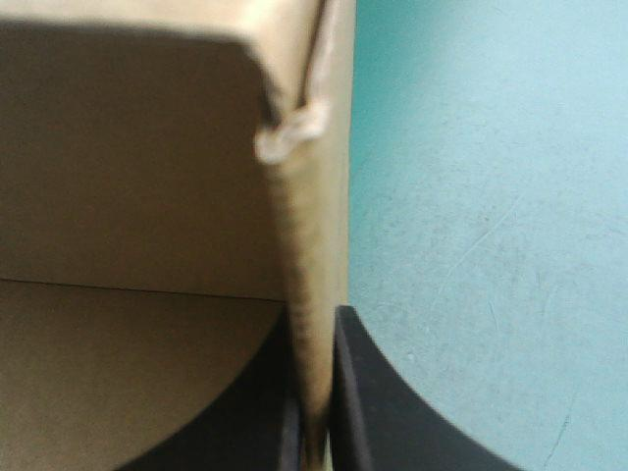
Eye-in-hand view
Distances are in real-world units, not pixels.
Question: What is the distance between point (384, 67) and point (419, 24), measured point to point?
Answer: 5.9 cm.

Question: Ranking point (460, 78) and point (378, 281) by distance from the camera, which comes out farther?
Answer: Point (460, 78).

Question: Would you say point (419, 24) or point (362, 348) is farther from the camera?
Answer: Point (419, 24).

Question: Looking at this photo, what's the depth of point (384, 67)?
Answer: 35.4 cm.

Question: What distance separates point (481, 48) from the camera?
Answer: 35.9 cm.

